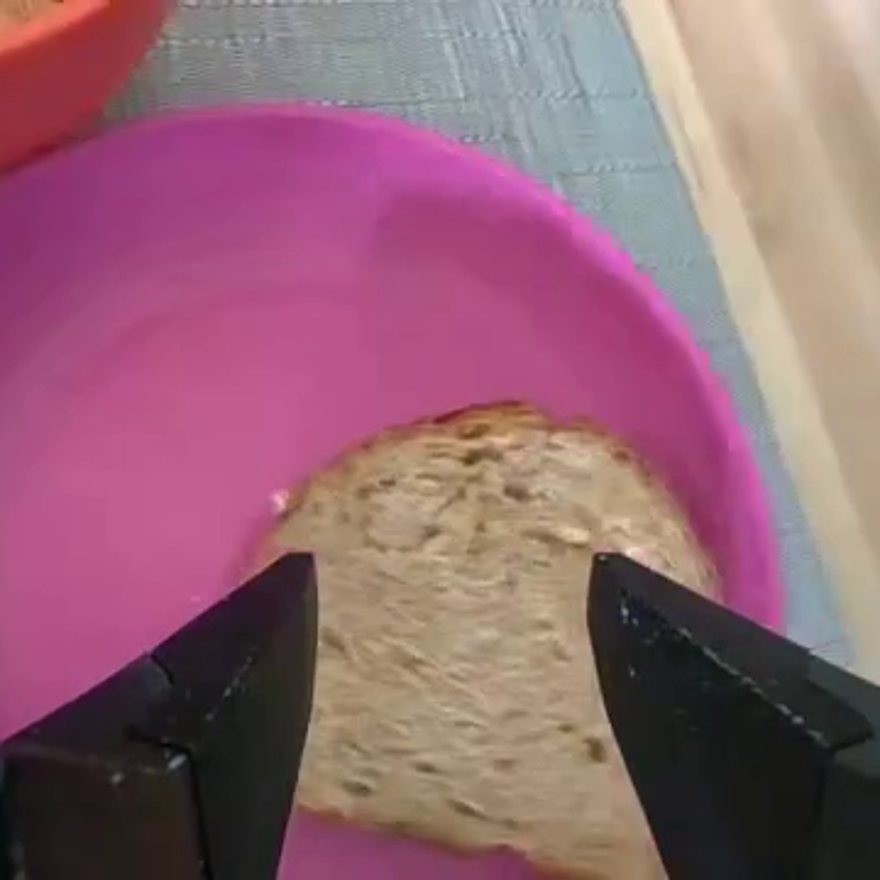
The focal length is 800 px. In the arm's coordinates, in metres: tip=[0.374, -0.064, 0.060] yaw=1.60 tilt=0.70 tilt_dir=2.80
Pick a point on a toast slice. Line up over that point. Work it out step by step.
Toast slice: pixel (477, 609)
Going straight down, the gripper lands at: (372, 612)
Gap right in the picture ~ 0.021 m
Gap up in the picture ~ 0.001 m
Picture right, in the arm's axes = (cos(yaw), sin(yaw)) = (cos(1.60), sin(1.60)) = (-0.029, 1.000)
Picture up, in the arm's axes = (-sin(yaw), cos(yaw)) = (-1.000, -0.029)
Move = gap right * picture right + gap up * picture up = 0.021 * (-0.029, 1.000) + 0.001 * (-1.000, -0.029) = (-0.002, 0.021) m
New position = tip + move = (0.374, -0.064) + (-0.002, 0.021) = (0.372, -0.043) m
Distance to move = sqrt((-0.002)**2 + 0.021**2) = 0.021 m
Already lined up (within 0.02 m)? 0.021 >= 0.02, so no
